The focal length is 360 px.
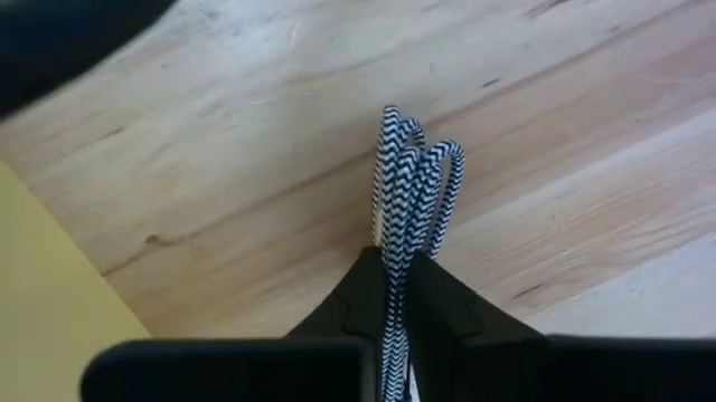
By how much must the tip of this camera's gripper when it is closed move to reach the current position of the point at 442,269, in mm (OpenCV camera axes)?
(10, -3, -21)

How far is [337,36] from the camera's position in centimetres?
9.4

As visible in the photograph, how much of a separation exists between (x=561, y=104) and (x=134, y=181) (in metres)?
0.123

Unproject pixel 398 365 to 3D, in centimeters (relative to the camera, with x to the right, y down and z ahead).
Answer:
(1.1, 4.8, 10.6)

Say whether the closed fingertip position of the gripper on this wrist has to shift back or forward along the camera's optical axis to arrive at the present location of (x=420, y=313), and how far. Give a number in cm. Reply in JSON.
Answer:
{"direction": "back", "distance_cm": 3.1}

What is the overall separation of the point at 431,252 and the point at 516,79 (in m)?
0.056

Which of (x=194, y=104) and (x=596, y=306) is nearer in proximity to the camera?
(x=194, y=104)

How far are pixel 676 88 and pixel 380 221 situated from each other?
99 mm

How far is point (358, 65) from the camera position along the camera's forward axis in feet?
0.316

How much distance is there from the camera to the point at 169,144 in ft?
0.315

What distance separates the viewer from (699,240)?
0.409ft

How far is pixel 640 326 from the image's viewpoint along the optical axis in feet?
0.433

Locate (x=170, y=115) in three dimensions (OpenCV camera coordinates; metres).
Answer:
(-0.050, -0.023, 0.094)

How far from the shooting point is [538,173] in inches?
4.36

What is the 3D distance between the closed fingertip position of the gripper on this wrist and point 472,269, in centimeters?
2.7

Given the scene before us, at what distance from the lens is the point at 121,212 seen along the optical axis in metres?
0.099

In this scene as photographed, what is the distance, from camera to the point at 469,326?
0.201 ft

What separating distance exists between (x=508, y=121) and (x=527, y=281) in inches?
2.13

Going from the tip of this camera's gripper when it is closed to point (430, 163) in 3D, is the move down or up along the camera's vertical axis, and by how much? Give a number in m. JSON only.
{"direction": "up", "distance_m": 0.030}

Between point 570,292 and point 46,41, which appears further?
point 570,292

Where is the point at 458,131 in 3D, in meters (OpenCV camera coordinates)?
(0.028, -0.021, 0.104)

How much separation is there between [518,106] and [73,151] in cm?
12.2

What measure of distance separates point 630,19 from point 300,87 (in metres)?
0.095

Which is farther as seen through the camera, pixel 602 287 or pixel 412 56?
pixel 602 287

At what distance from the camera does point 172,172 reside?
98 mm
